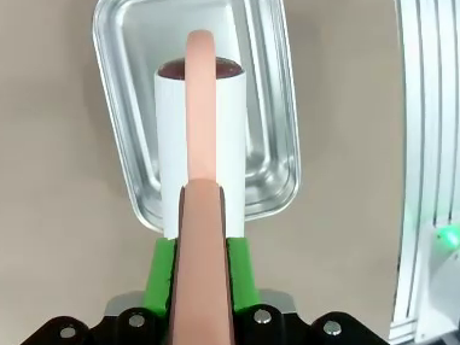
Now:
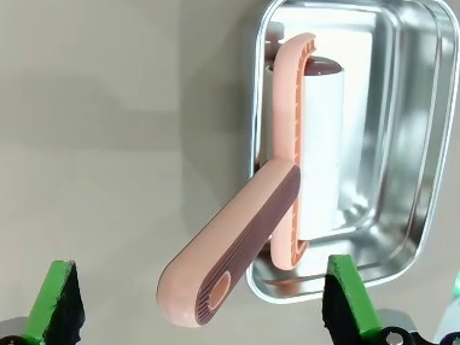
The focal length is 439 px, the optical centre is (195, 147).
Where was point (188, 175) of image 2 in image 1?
[99, 140]
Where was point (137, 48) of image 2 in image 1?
[42, 52]
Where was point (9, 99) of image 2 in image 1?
out of view
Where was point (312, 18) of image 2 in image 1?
[170, 5]
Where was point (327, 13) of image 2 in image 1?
out of view
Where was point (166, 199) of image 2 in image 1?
[86, 161]
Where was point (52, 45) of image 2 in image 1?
out of view
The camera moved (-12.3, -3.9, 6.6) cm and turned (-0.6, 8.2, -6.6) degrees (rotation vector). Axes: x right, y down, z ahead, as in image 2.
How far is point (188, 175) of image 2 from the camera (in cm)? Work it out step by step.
In image 1: (99, 140)
Lens distortion: small
Corrected for the turn = (99, 140) rotated by (0.6, -8.2, 6.6) degrees = (32, 120)
Parallax in x = 32 - 188 = -156 px
Pixels from centre = 32 - 195 = -163 px
Depth = (focal length · move right - pixels from centre · move ahead) / parallax = (439 · (-12.3) - (-163) · 6.6) / (-156) = (-5399.7 - (-1075.8)) / (-156) = -4323.9 / (-156) = 27.7 cm
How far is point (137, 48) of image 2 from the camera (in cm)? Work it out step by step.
In image 1: (42, 52)
Lens distortion: too large to triangulate
Depth ≈ 24.1 cm
